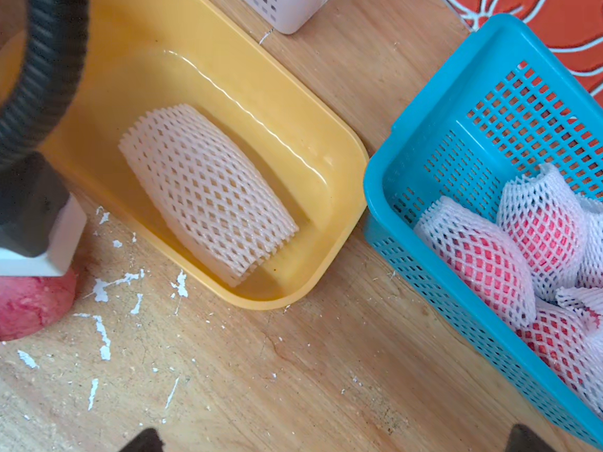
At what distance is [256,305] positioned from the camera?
0.772 ft

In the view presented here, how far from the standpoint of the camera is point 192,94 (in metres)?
0.336

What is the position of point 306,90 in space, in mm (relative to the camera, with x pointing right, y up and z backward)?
(6, 101, -291)

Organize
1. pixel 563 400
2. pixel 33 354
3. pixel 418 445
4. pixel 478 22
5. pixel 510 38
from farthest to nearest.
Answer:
pixel 478 22, pixel 510 38, pixel 418 445, pixel 33 354, pixel 563 400

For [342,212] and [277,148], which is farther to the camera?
[277,148]

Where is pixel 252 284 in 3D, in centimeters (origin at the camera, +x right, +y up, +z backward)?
(-3.9, -4.6, -29.9)

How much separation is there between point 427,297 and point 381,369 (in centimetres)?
7.6

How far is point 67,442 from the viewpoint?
9.65 inches

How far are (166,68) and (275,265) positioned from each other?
19.2 centimetres

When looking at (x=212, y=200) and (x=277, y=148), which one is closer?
(x=212, y=200)

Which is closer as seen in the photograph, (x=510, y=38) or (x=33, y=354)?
(x=33, y=354)

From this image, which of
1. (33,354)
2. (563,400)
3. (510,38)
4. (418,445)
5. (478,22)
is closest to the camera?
(563,400)

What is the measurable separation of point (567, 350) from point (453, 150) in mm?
225

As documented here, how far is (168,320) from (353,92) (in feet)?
0.920

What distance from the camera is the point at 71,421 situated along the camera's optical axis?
0.249 metres

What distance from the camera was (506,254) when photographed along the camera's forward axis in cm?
27.8

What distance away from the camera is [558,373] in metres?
0.272

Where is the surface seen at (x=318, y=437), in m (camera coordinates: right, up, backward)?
(0.015, -0.162, -0.281)

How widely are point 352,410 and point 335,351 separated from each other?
0.049 metres

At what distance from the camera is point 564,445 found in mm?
332

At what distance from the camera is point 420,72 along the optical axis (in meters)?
0.424

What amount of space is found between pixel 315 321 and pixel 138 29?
0.898ft

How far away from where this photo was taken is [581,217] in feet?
1.036
